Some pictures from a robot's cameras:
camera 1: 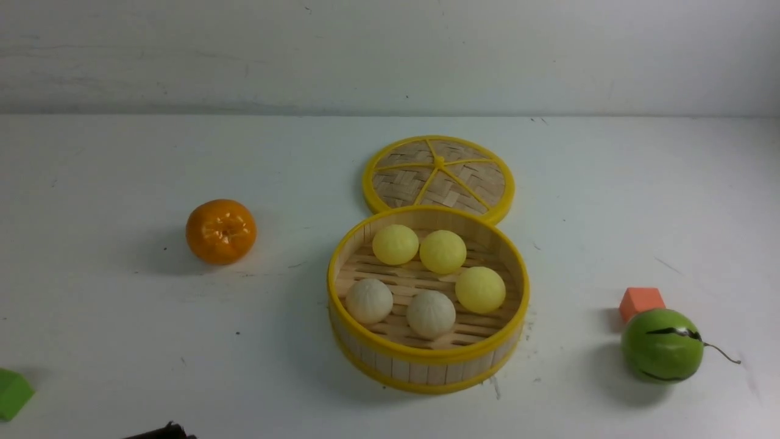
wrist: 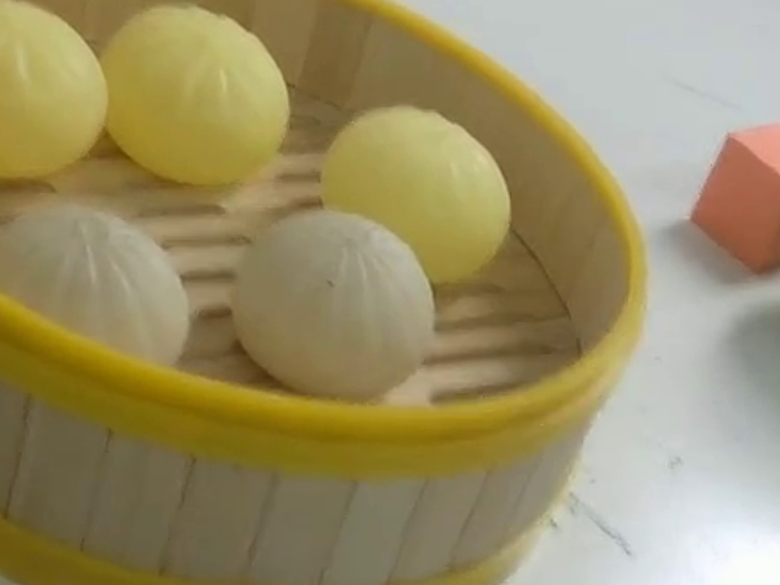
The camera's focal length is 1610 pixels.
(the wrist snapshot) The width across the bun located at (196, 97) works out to 0.051 m.
